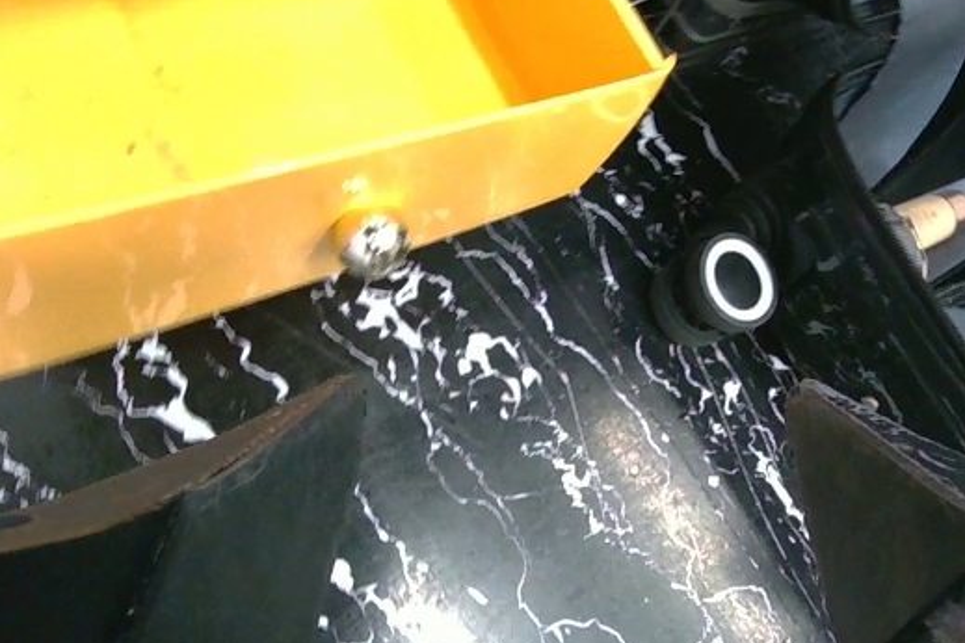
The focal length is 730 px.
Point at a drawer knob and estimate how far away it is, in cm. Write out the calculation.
Location: (367, 242)
Edge pixels: (341, 255), (407, 228)
Size in the image = sqrt((407 - 341)^2 + (255 - 228)^2) = 71 px
Physical size ≈ 2.1 cm
Distance = focal length * physical size / size in the image = 730 * 2.1 / 71 = 21.6 cm
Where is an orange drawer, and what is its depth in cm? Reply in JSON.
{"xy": [264, 56], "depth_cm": 26.9}
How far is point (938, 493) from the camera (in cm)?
8.8
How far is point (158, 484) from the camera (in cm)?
8.7
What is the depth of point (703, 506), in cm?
38.9
